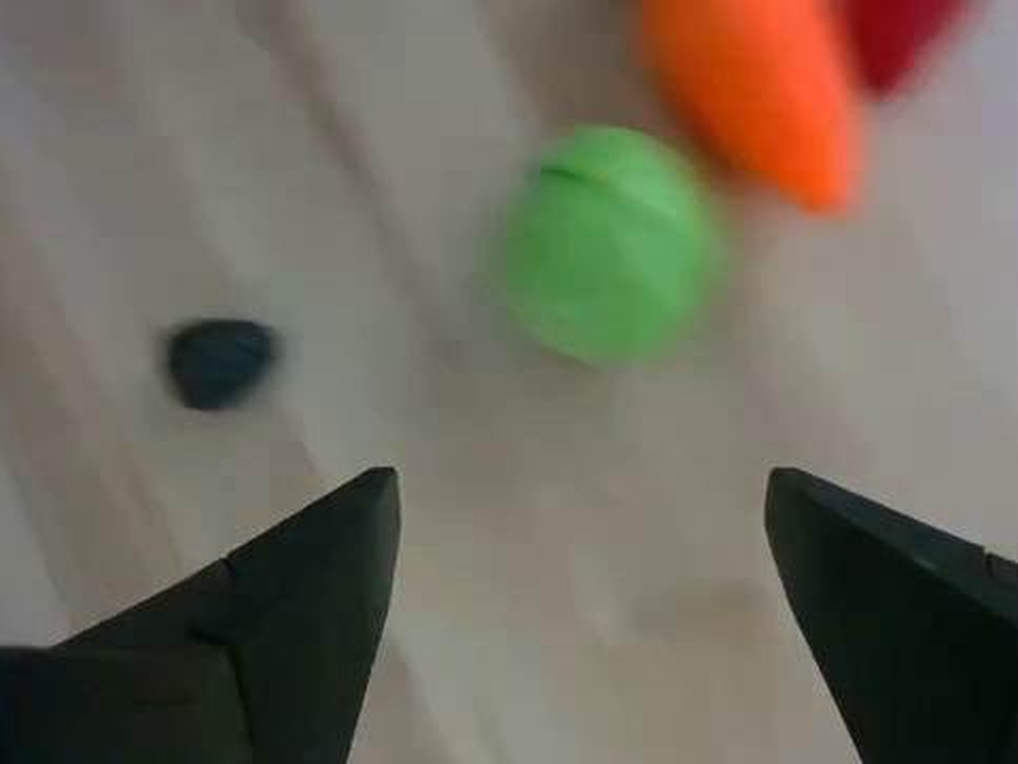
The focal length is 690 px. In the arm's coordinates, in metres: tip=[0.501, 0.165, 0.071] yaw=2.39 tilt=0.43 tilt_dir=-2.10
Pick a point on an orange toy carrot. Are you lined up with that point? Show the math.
Orange toy carrot: pixel (749, 62)
Spot straight below the gripper: (608, 471)
Gap right in the picture ~ 0.031 m
Gap up in the picture ~ 0.092 m
Picture right, in the arm's axes = (cos(yaw), sin(yaw)) = (cos(2.39), sin(2.39)) = (-0.731, 0.683)
Picture up, in the arm's axes = (-sin(yaw), cos(yaw)) = (-0.683, -0.731)
Move = gap right * picture right + gap up * picture up = 0.031 * (-0.731, 0.683) + 0.092 * (-0.683, -0.731) = (-0.085, -0.046) m
New position = tip + move = (0.501, 0.165) + (-0.085, -0.046) = (0.416, 0.119) m
Distance to move = sqrt((-0.085)**2 + (-0.046)**2) = 0.097 m
Lined up (within 0.02 m)? 0.097 >= 0.02, so no
